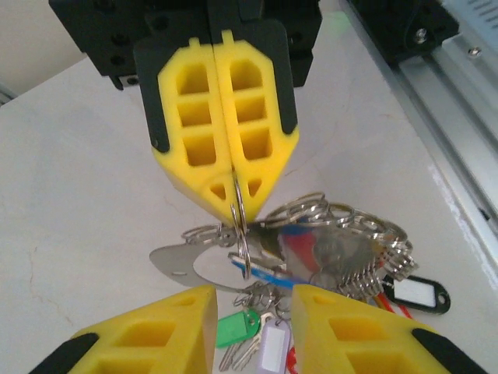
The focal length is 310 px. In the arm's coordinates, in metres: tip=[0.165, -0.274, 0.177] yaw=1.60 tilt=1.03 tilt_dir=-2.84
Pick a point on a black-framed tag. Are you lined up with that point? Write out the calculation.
Black-framed tag: at (420, 294)
Going straight down, the gripper lands at: (346, 334)
Error right in the picture ≈ 0.055 m
Error up in the picture ≈ 0.022 m
Picture right, in the arm's axes = (cos(yaw), sin(yaw)) = (cos(1.60), sin(1.60)) = (-0.029, 1.000)
Picture up, in the arm's axes = (-sin(yaw), cos(yaw)) = (-1.000, -0.029)
Move = error right * picture right + error up * picture up = 0.055 * (-0.029, 1.000) + 0.022 * (-1.000, -0.029) = (-0.024, 0.054) m
Target = tip + move = (0.165, -0.274) + (-0.024, 0.054) = (0.141, -0.220) m
Distance to move = sqrt((-0.024)^2 + 0.054^2) = 0.059 m
Lined up (within 0.02 m)? 0.059 >= 0.02, so no
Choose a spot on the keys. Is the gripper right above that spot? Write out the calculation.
Keys: at (257, 343)
Going straight down, the gripper lands at: (346, 334)
Error right in the picture ≈ -0.071 m
Error up in the picture ≈ -0.004 m
Picture right, in the arm's axes = (cos(yaw), sin(yaw)) = (cos(1.60), sin(1.60)) = (-0.029, 1.000)
Picture up, in the arm's axes = (-sin(yaw), cos(yaw)) = (-1.000, -0.029)
Move = error right * picture right + error up * picture up = -0.071 * (-0.029, 1.000) + (-0.004) * (-1.000, -0.029) = (0.006, -0.071) m
Target = tip + move = (0.165, -0.274) + (0.006, -0.071) = (0.171, -0.345) m
Distance to move = sqrt(0.006^2 + (-0.071)^2) = 0.071 m
Lined up (within 0.02 m)? 0.071 >= 0.02, so no
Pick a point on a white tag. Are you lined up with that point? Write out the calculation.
White tag: at (272, 347)
Going straight down, the gripper lands at: (346, 334)
Error right in the picture ≈ -0.057 m
Error up in the picture ≈ -0.007 m
Picture right, in the arm's axes = (cos(yaw), sin(yaw)) = (cos(1.60), sin(1.60)) = (-0.029, 1.000)
Picture up, in the arm's axes = (-sin(yaw), cos(yaw)) = (-1.000, -0.029)
Move = error right * picture right + error up * picture up = -0.057 * (-0.029, 1.000) + (-0.007) * (-1.000, -0.029) = (0.009, -0.057) m
Target = tip + move = (0.165, -0.274) + (0.009, -0.057) = (0.174, -0.331) m
Distance to move = sqrt(0.009^2 + (-0.057)^2) = 0.058 m
Lined up (within 0.02 m)? 0.058 >= 0.02, so no
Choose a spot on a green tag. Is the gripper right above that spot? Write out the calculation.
Green tag: at (236, 327)
Going straight down, the gripper lands at: (346, 334)
Error right in the picture ≈ -0.086 m
Error up in the picture ≈ 0.008 m
Picture right, in the arm's axes = (cos(yaw), sin(yaw)) = (cos(1.60), sin(1.60)) = (-0.029, 1.000)
Picture up, in the arm's axes = (-sin(yaw), cos(yaw)) = (-1.000, -0.029)
Move = error right * picture right + error up * picture up = -0.086 * (-0.029, 1.000) + 0.008 * (-1.000, -0.029) = (-0.006, -0.086) m
Target = tip + move = (0.165, -0.274) + (-0.006, -0.086) = (0.159, -0.360) m
Distance to move = sqrt((-0.006)^2 + (-0.086)^2) = 0.086 m
Lined up (within 0.02 m)? 0.086 >= 0.02, so no
